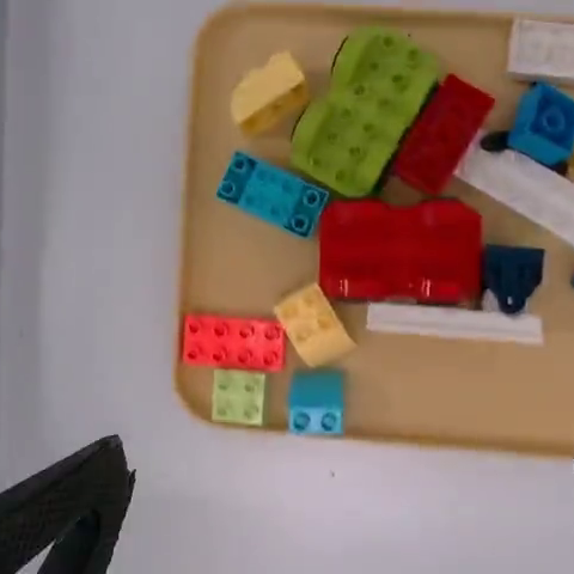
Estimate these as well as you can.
The light orange block @ (313, 324) — how wide is it in reality? Answer in centimetres. No need to be exact. Say it as you would aloud.
Answer:
Three centimetres.
what is distance of the light orange block @ (313, 324) to the camera
Answer in centimetres. No need to be exact. Say it as you would aloud.
Answer:
Twenty-nine centimetres.
Would a ruler show the pale yellow block @ (268, 92) as wider than 7.7 centimetres? Write 1 for yes and 0 for no.
Answer:
0
Can u tell how long the light orange block @ (313, 324) is
Answer in centimetres. No need to be exact. Say it as you would aloud.
Answer:
Five centimetres.
What's the distance to the blue block @ (547, 122) from the camera position? Answer in centimetres. No need to be exact. Say it as you would aloud.
Answer:
Twenty-six centimetres.
